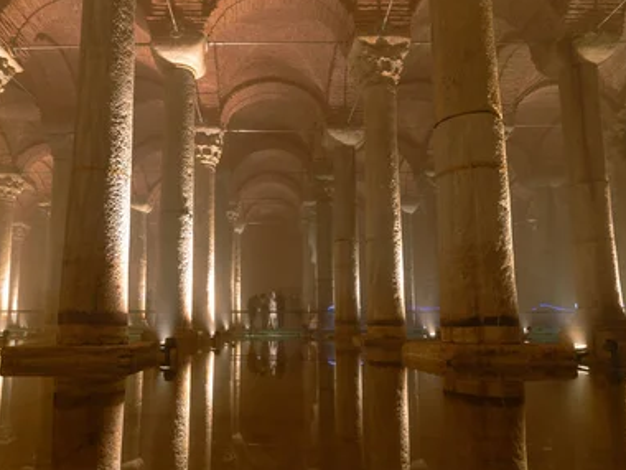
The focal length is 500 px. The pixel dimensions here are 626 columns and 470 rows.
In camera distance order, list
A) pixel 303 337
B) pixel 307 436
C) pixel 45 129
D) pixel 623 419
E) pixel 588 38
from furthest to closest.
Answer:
pixel 303 337 > pixel 45 129 > pixel 588 38 > pixel 623 419 > pixel 307 436

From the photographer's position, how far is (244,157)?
1861cm

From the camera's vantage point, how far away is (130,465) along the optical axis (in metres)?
2.10

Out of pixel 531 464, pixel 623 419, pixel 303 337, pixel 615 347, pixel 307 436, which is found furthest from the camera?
pixel 303 337

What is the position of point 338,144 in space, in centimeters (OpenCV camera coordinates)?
(65, -249, 1411)

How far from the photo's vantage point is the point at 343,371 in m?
6.17

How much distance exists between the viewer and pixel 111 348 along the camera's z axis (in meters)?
4.89

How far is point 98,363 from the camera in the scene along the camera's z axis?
472 centimetres

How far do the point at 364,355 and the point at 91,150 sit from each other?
5.61 metres

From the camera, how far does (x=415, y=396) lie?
4207 millimetres

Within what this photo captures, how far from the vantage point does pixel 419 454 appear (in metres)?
2.42

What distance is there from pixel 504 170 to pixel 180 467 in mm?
4091

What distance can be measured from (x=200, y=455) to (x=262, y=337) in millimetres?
17736

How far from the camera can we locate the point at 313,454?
2.39 m

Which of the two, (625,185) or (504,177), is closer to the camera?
(504,177)

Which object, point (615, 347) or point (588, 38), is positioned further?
point (588, 38)

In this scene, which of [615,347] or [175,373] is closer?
[175,373]

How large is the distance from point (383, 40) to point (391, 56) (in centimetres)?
33

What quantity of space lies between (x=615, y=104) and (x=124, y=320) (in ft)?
43.7

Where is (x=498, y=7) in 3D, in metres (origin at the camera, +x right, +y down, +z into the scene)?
(3.63, -4.49, 10.59)

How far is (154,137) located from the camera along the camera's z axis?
17207 millimetres

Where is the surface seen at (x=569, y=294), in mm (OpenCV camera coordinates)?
(9073, 2171, 18579)

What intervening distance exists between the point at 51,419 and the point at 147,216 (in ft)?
69.1
